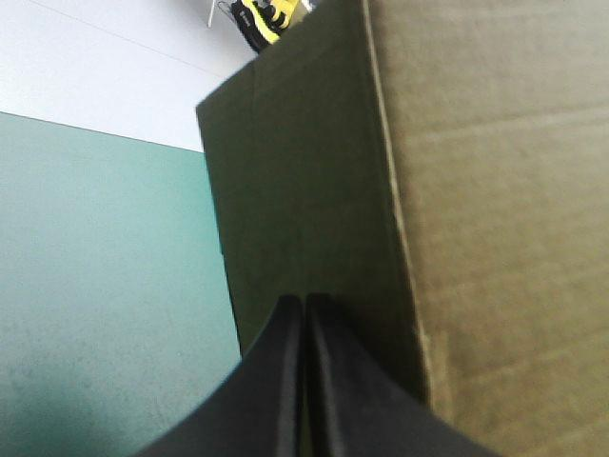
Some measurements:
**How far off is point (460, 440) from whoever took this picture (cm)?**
6.1

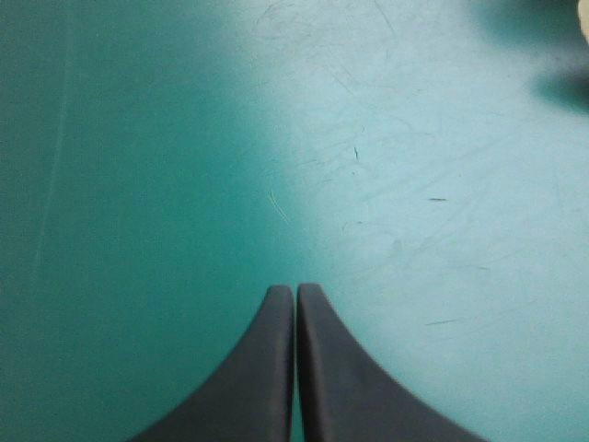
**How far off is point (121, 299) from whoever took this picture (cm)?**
23.8

